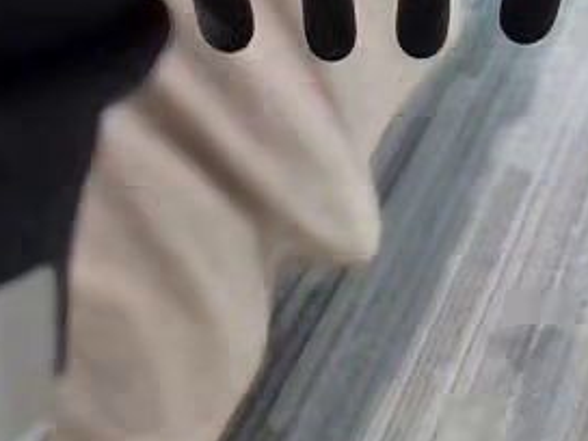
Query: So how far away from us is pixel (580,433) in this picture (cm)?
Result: Pixel (580,433) sits about 56.1 centimetres away.
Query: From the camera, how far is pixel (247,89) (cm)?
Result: That's 32.5 centimetres.
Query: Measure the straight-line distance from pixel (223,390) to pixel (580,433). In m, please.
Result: Around 0.347 metres, point to point.
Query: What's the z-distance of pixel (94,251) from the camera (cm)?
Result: About 28.7 centimetres from the camera.
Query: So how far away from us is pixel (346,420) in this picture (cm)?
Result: The camera is 61.3 centimetres from pixel (346,420).
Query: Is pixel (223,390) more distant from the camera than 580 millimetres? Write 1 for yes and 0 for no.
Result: 0
